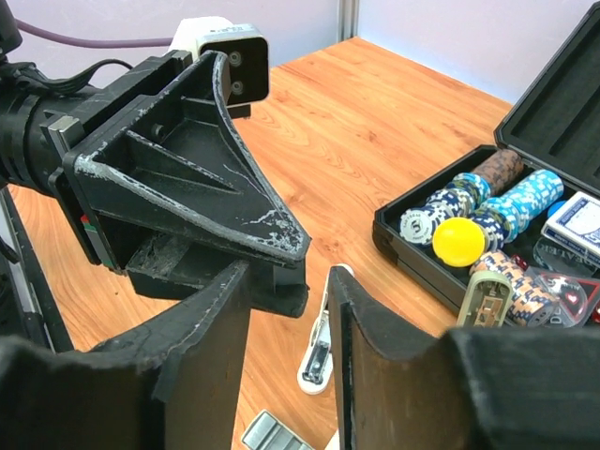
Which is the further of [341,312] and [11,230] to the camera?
[11,230]

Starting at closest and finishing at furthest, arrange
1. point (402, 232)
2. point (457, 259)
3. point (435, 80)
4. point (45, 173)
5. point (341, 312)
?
point (341, 312) < point (45, 173) < point (457, 259) < point (402, 232) < point (435, 80)

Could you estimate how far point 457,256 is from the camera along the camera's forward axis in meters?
0.398

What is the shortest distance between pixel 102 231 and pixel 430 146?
1.699 ft

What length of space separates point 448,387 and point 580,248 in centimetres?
43.6

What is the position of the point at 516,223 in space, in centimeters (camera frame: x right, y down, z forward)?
(22.1, -0.1, 40.6)

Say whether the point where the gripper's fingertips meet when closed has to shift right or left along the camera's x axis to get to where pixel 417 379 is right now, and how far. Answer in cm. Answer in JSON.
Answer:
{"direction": "right", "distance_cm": 1.7}

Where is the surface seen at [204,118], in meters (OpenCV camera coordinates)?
(-0.042, -0.047, 0.177)

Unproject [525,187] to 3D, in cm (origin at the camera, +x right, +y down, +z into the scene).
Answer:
(24.4, -4.1, 43.0)

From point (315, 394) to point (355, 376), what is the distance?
0.288 metres

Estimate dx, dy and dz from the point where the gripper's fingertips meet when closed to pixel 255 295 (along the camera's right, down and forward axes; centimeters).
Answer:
(-1.3, 1.0, 0.7)

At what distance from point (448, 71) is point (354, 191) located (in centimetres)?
37.5

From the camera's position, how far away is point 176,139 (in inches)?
6.72

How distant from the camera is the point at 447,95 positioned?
0.680 meters

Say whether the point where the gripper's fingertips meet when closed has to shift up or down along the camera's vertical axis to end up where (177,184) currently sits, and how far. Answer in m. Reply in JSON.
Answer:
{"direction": "up", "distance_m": 0.033}

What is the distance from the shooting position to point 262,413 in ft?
1.061

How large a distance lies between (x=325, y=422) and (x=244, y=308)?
23.8 cm

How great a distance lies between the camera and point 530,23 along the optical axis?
1.921ft

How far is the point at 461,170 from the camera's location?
0.486 metres

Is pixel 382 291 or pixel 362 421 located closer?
pixel 362 421

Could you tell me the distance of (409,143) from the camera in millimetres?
589

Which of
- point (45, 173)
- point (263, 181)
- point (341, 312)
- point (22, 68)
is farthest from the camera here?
point (22, 68)

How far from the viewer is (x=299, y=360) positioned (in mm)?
369

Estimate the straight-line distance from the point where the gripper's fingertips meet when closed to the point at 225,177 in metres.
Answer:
0.044

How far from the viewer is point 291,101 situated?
2.246ft

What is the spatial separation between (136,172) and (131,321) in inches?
11.63

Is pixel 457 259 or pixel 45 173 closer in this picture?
pixel 45 173
